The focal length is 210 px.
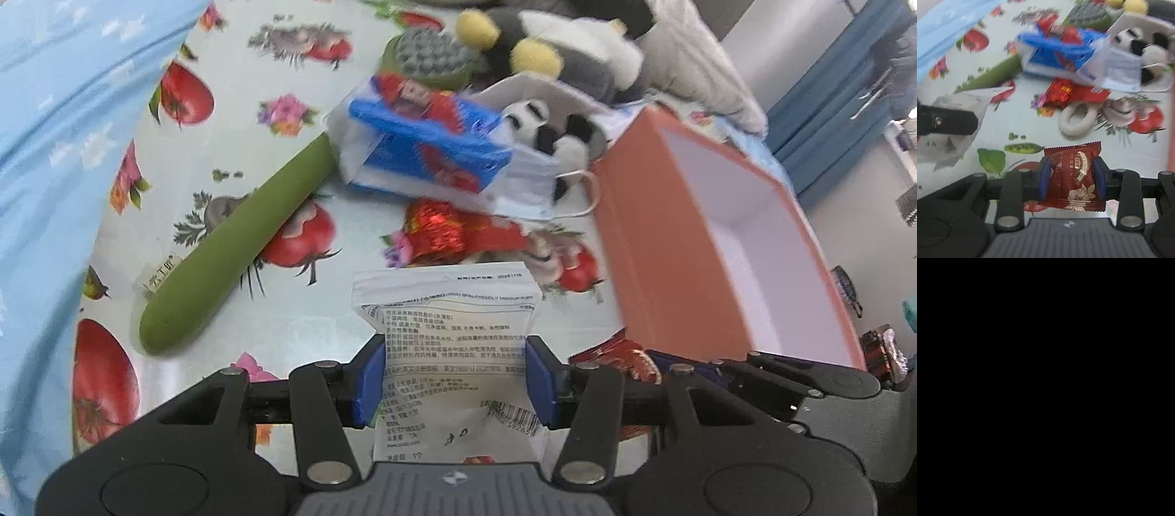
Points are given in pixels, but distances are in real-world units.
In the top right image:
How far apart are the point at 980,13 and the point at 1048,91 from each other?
42.0 centimetres

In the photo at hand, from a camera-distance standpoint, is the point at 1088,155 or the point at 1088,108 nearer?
the point at 1088,155

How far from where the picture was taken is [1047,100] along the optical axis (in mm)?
329

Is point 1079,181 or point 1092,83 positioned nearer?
point 1079,181

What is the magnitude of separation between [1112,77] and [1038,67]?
0.129 meters

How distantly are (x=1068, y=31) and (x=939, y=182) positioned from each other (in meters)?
0.326

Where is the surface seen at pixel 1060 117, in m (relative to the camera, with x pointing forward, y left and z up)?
(0.309, -0.022, 0.018)

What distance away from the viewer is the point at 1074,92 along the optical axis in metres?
0.320

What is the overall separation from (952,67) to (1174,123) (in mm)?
417

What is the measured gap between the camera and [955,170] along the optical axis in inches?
11.38

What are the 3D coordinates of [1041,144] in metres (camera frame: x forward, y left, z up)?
(0.295, 0.007, -0.022)

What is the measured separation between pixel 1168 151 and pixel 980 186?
262 millimetres

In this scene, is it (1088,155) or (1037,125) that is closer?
(1088,155)

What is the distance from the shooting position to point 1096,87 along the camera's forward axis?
12.87 inches

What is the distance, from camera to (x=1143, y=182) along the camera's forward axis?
8.6cm

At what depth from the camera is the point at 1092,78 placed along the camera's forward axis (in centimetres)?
32.0

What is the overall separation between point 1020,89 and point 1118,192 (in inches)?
11.66

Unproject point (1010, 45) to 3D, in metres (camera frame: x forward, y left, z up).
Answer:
(0.438, 0.082, 0.184)

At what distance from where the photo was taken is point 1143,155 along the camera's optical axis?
26.0 cm

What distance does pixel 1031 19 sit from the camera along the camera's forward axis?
489 mm

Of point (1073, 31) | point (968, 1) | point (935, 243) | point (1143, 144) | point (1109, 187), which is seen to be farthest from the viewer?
point (968, 1)

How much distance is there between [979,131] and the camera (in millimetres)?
321

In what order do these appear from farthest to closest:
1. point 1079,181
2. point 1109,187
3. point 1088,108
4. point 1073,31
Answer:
point 1073,31
point 1088,108
point 1079,181
point 1109,187
